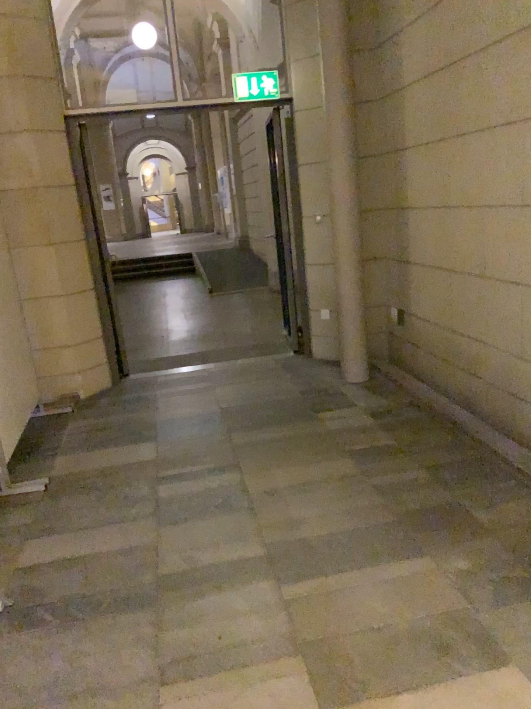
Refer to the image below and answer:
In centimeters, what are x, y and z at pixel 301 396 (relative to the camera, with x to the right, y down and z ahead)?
(27, 36, 426)

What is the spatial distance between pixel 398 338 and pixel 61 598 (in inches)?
129

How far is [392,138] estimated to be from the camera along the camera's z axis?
4.35m

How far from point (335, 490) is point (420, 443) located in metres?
0.72

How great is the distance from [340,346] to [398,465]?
187 centimetres

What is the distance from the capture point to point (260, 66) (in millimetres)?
4863

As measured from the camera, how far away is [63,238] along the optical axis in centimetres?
452

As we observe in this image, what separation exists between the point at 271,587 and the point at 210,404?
2.15m

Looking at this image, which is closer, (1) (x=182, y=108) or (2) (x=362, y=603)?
(2) (x=362, y=603)

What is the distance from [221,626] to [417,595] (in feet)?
2.28

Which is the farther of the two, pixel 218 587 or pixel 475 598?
pixel 218 587

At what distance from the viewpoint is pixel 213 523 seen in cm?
267

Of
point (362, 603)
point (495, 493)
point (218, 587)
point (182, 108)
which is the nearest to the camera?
point (362, 603)

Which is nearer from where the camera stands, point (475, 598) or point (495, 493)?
point (475, 598)

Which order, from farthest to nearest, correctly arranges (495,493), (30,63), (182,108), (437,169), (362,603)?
(182,108) > (30,63) > (437,169) > (495,493) > (362,603)

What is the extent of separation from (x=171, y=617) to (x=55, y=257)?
3179mm

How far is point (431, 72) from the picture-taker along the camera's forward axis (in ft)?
12.1

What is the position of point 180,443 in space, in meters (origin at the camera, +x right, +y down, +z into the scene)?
(-0.52, 0.59, 3.63)

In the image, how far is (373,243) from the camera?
472 centimetres

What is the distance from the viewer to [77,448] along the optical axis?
368 centimetres

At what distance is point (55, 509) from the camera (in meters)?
2.93

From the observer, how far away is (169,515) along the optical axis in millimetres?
2775

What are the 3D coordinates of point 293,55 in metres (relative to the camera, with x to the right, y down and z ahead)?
(0.23, -2.33, 4.73)
